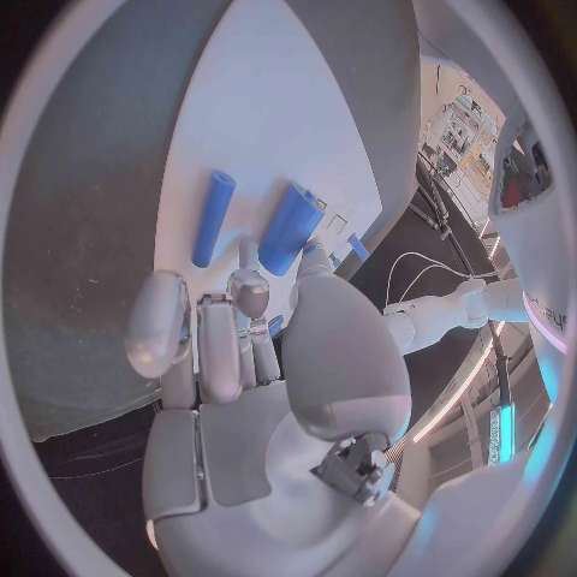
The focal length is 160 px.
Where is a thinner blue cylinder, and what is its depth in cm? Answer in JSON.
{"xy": [221, 186], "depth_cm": 7.3}
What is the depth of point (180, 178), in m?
0.07
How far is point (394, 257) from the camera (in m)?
0.65
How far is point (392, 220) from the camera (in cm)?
50.0
